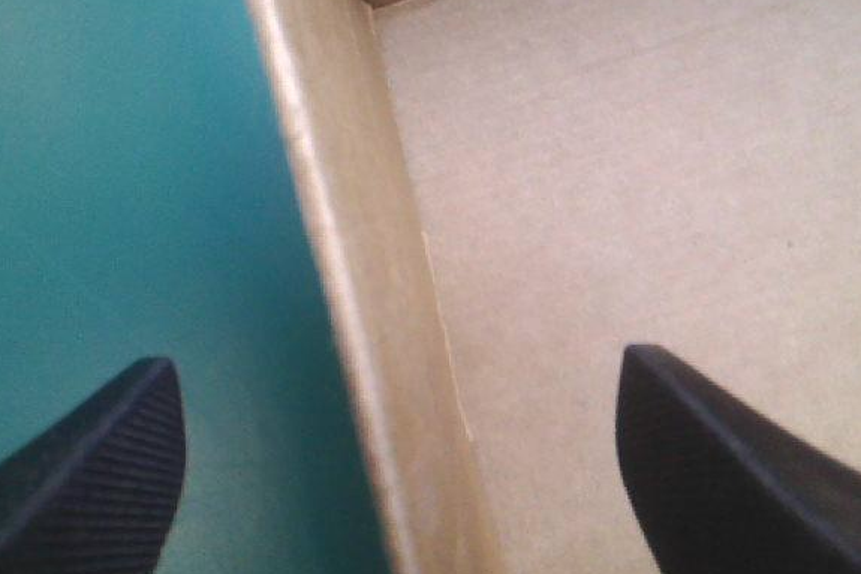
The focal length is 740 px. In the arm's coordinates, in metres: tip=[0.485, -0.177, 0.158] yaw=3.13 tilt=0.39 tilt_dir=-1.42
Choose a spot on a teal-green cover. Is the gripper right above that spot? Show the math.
Teal-green cover: at (108, 219)
Going straight down, the gripper lands at: (415, 333)
Error right in the picture ≈ -0.080 m
Error up in the picture ≈ 0.032 m
Picture right, in the arm's axes = (cos(yaw), sin(yaw)) = (cos(3.13), sin(3.13)) = (-1.000, 0.012)
Picture up, in the arm's axes = (-sin(yaw), cos(yaw)) = (-0.012, -1.000)
Move = error right * picture right + error up * picture up = -0.080 * (-1.000, 0.012) + 0.032 * (-0.012, -1.000) = (0.080, -0.033) m
Target = tip + move = (0.485, -0.177) + (0.080, -0.033) = (0.565, -0.210) m
Length of the move = sqrt(0.080^2 + (-0.033)^2) = 0.087 m
Lined up (within 0.02 m)? 0.087 >= 0.02, so no
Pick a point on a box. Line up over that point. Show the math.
Box: at (578, 110)
Going straight down, the gripper lands at: (415, 333)
Error right in the picture ≈ 0.044 m
Error up in the picture ≈ 0.058 m
Picture right, in the arm's axes = (cos(yaw), sin(yaw)) = (cos(3.13), sin(3.13)) = (-1.000, 0.012)
Picture up, in the arm's axes = (-sin(yaw), cos(yaw)) = (-0.012, -1.000)
Move = error right * picture right + error up * picture up = 0.044 * (-1.000, 0.012) + 0.058 * (-0.012, -1.000) = (-0.045, -0.057) m
Target = tip + move = (0.485, -0.177) + (-0.045, -0.057) = (0.440, -0.234) m
Length of the move = sqrt((-0.045)^2 + (-0.057)^2) = 0.073 m
Lined up before moving (within 0.02 m)? 0.073 >= 0.02, so no
